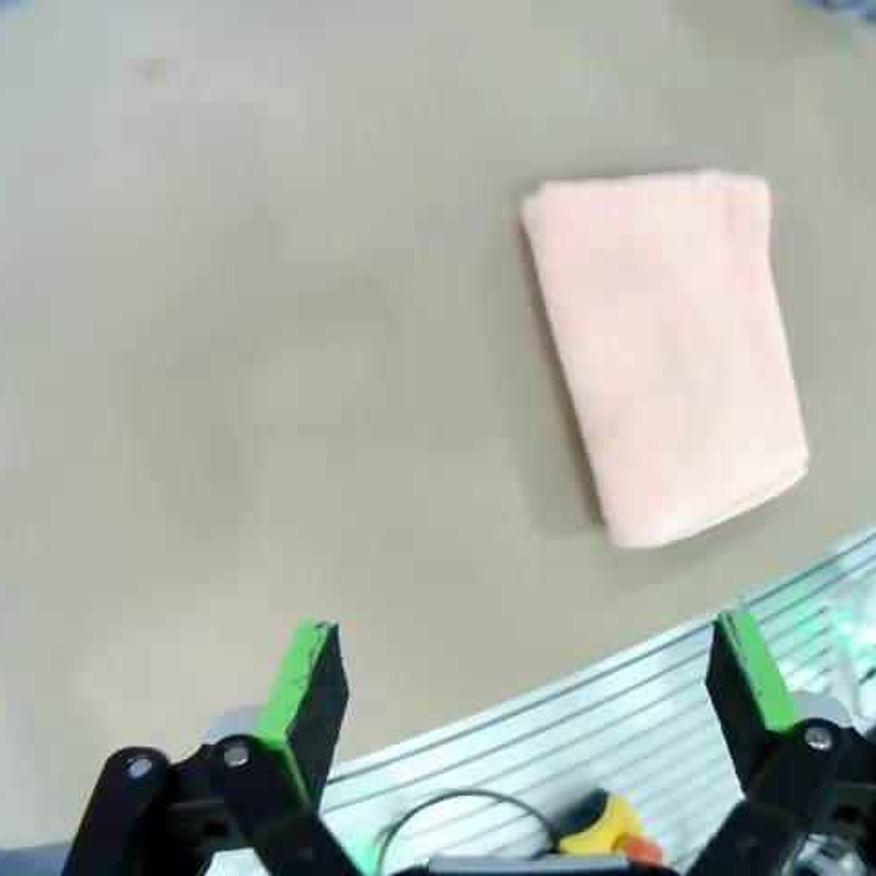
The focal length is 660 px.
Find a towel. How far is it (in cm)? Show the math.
Position in the image: (650, 263)
Endpoints: (642, 178), (695, 532)
Apparent size = sqrt((695 - 642)^2 + (532 - 178)^2) = 358 px
Actual size: about 25.4 cm
Distance = focal length * actual size / apparent size = 660 * 25.4 / 358 = 46.8 cm
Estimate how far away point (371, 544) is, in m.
0.42
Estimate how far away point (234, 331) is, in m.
0.38
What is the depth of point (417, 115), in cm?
43.0
